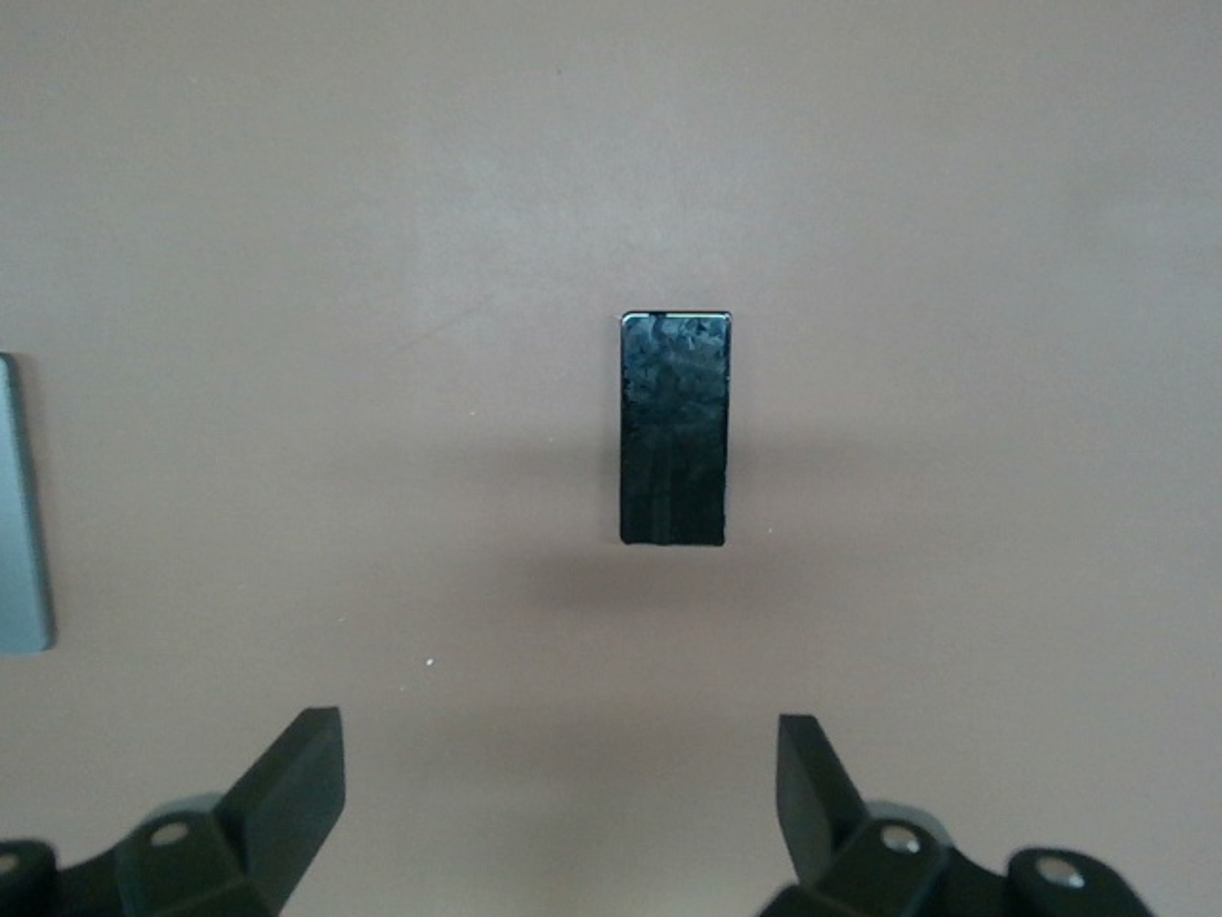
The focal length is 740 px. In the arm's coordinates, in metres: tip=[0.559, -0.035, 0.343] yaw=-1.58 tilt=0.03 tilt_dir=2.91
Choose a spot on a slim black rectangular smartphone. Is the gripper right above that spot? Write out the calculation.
Slim black rectangular smartphone: pixel (673, 352)
Going straight down, the gripper lands at: (598, 473)
Offset right in the image ≈ 0.050 m
Offset up in the image ≈ 0.080 m
Image right, in the arm's axes = (cos(yaw), sin(yaw)) = (cos(-1.58), sin(-1.58)) = (-0.009, -1.000)
Image up, in the arm's axes = (-sin(yaw), cos(yaw)) = (1.000, -0.009)
Move = offset right × image right + offset up × image up = 0.050 × (-0.009, -1.000) + 0.080 × (1.000, -0.009) = (0.080, -0.051) m
Goal = tip + move = (0.559, -0.035) + (0.080, -0.051) = (0.639, -0.086) m
Length of the move = √(0.080² + (-0.051)²) = 0.095 m
Lined up (within 0.02 m)? 0.095 ≥ 0.02, so no
